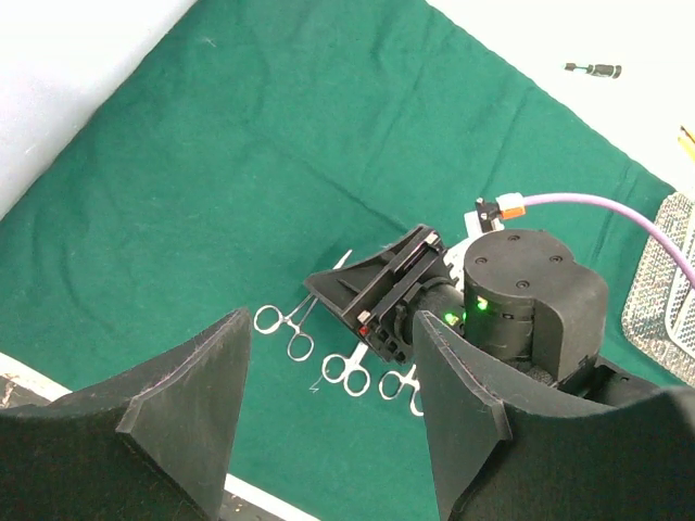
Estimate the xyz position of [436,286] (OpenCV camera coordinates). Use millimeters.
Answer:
(65, 15, 325)

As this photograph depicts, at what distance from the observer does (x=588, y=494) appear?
4.7 centimetres

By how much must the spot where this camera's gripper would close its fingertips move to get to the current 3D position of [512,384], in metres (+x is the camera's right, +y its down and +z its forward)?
(0.038, 0.004, -0.067)

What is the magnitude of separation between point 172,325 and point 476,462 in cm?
36.9

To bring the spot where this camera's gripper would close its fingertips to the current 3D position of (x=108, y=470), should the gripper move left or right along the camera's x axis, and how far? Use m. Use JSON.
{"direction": "left", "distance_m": 0.029}

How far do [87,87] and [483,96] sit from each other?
448mm

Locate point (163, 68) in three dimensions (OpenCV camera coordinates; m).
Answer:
(-0.194, -0.204, 0.436)

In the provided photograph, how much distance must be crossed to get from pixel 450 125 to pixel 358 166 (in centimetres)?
13.6

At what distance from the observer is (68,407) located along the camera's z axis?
2.63 inches

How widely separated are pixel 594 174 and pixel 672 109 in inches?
8.01

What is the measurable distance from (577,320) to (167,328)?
1.105 feet

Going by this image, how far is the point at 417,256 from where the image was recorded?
1.080 feet

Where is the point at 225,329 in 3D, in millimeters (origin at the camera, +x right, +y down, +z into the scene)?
(-36, 18, 123)

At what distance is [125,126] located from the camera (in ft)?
1.361

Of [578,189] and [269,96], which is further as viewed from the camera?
[578,189]

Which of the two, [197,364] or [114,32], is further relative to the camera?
[114,32]

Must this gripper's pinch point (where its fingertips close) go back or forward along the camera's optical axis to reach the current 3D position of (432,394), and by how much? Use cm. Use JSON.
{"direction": "back", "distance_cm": 3.4}

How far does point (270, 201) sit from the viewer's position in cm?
44.0

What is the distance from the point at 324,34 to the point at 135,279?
346 mm

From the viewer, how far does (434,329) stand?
0.122 metres

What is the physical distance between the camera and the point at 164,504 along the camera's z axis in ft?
0.265

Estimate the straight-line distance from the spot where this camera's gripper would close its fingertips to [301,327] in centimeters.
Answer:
28.3

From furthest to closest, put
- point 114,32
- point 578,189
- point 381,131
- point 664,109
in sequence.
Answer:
point 664,109 → point 578,189 → point 381,131 → point 114,32

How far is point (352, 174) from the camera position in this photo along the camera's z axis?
0.471m

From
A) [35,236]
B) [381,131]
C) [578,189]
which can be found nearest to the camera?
[35,236]

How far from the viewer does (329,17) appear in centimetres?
50.0

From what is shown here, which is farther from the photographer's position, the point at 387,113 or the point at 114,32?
the point at 387,113
